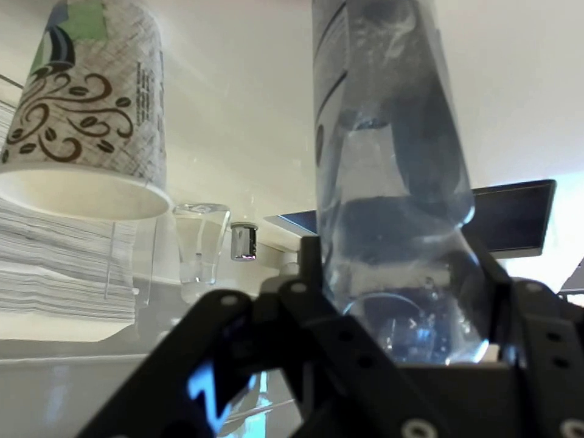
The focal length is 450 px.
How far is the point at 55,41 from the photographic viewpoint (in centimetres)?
23.6

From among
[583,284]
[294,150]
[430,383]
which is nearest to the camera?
[430,383]

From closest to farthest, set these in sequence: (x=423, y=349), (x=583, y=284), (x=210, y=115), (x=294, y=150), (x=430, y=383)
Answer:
(x=430, y=383), (x=423, y=349), (x=210, y=115), (x=294, y=150), (x=583, y=284)

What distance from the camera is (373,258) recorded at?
15.5 centimetres

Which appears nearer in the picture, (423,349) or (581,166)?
(423,349)

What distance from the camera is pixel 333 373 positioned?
0.281ft

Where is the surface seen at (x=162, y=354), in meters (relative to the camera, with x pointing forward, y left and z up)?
(0.097, 0.028, -0.029)

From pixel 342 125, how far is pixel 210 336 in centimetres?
9.9

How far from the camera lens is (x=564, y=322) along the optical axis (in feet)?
0.33

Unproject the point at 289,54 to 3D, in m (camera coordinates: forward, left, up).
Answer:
(0.302, 0.002, 0.111)

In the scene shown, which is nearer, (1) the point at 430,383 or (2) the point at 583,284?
(1) the point at 430,383

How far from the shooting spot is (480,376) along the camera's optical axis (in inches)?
3.61

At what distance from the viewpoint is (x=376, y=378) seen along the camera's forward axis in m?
0.08

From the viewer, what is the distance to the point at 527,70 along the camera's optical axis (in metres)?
0.31

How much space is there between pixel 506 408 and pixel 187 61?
0.970ft

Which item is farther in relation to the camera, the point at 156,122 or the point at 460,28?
the point at 460,28

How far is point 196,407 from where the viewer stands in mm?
87

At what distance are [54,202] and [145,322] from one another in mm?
380

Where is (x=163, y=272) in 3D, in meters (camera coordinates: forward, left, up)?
(0.637, 0.181, -0.076)

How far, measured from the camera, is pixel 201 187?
1.857 feet

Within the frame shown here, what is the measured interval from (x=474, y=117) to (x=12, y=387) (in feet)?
1.65

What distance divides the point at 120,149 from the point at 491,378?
19.3cm

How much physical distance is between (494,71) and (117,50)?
251mm
